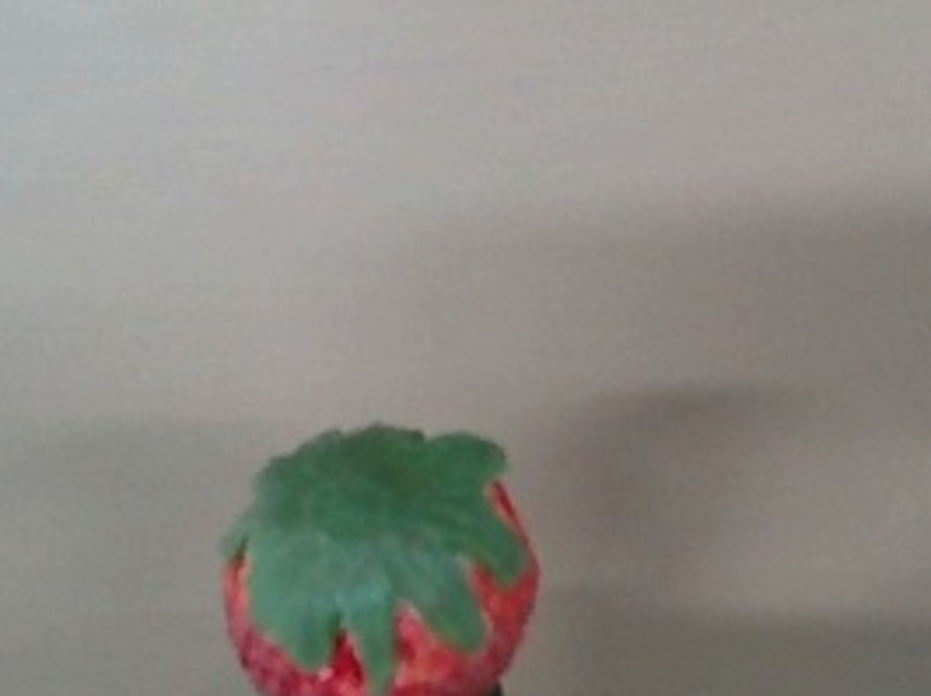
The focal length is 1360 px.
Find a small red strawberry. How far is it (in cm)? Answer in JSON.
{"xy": [379, 627], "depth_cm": 12.9}
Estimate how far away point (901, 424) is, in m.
0.198
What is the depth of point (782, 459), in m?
0.201
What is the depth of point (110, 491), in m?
0.215
